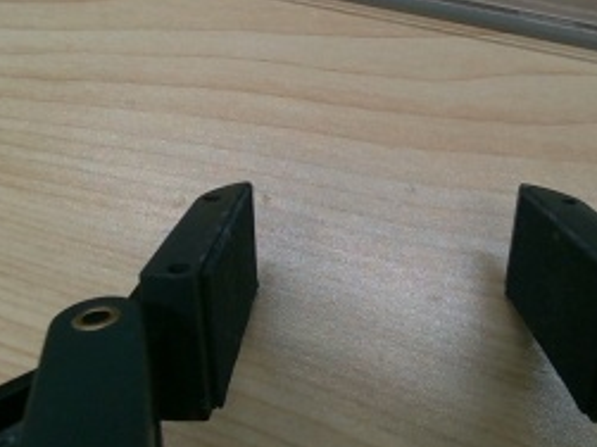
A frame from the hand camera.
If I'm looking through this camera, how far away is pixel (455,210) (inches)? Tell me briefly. Relative to the camera, pixel (455,210) sits at a depth of 4.7 inches.
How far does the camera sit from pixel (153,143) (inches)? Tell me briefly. Pixel (153,143) is at a depth of 5.2 inches.
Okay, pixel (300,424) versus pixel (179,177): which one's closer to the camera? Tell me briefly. Of pixel (300,424) and pixel (179,177), the camera is closer to pixel (300,424).
